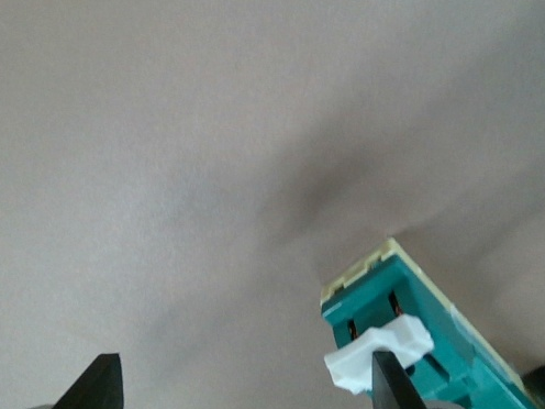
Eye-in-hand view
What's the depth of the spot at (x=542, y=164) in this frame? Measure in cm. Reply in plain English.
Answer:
About 17.7 cm.
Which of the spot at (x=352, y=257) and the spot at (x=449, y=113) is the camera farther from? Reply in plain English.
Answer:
The farther one is the spot at (x=352, y=257).
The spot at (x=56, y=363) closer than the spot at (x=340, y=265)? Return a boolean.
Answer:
False
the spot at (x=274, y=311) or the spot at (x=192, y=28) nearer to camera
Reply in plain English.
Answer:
Going with the spot at (x=192, y=28).
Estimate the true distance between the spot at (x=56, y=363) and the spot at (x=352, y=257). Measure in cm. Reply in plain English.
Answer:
approx 20.1 cm
